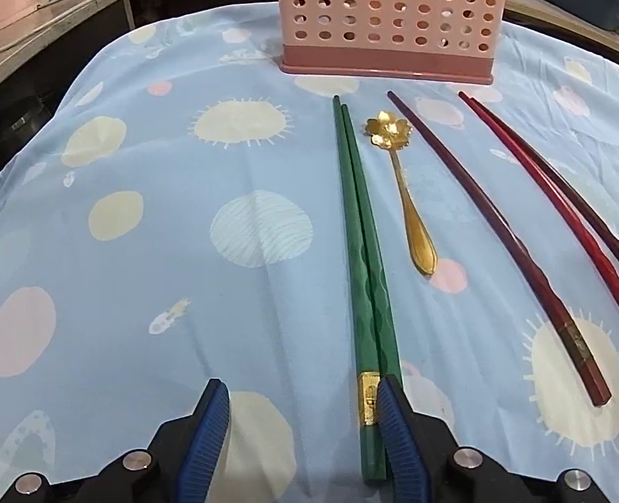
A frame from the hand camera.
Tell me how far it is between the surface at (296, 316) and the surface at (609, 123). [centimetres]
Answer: Around 34.2 centimetres.
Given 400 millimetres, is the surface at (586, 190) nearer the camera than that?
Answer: Yes.
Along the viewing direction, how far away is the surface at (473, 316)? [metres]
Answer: Around 0.147 metres.
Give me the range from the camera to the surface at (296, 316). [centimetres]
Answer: Around 14.9 centimetres.
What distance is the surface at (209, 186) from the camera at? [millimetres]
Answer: Around 198 millimetres.
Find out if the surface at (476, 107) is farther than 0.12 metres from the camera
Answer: Yes.
